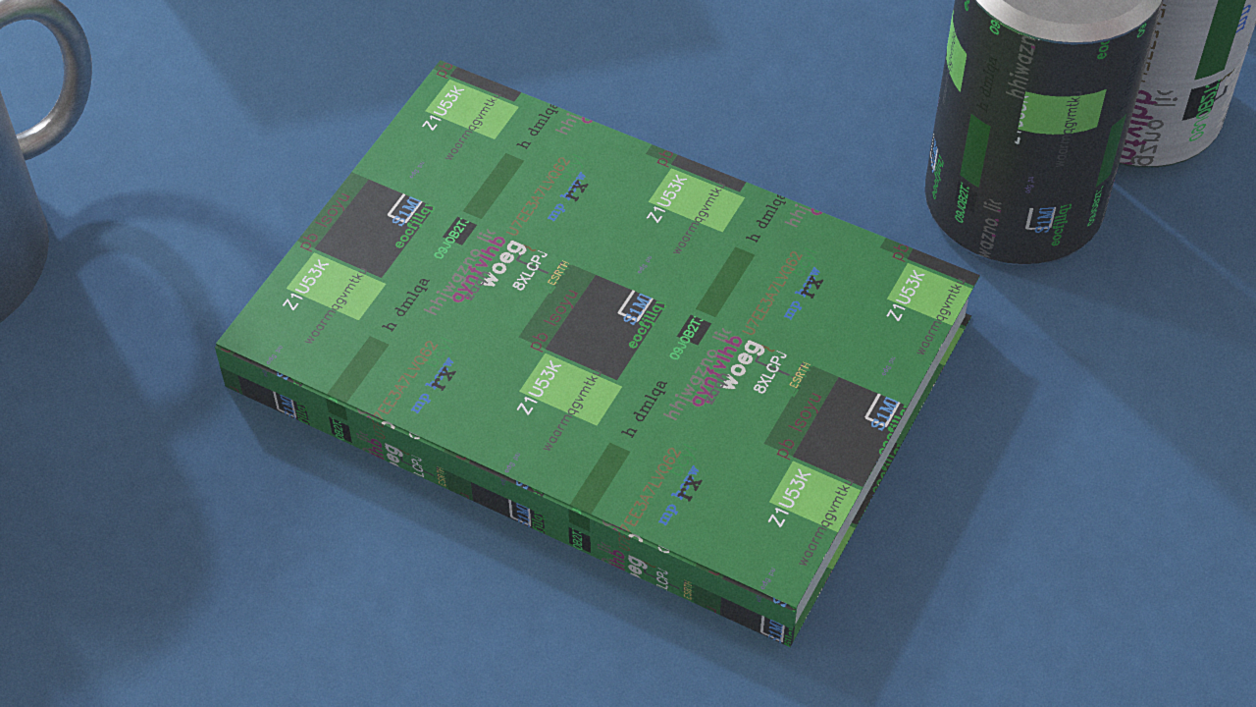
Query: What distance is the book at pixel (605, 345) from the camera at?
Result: 73.6 cm
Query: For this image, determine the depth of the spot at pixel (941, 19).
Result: 85.7 cm
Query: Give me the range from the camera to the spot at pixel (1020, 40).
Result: 69.3 cm
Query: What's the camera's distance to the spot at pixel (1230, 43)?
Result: 76.1 cm
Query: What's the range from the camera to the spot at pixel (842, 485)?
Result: 70.3 cm
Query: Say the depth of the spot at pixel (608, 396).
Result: 72.3 cm
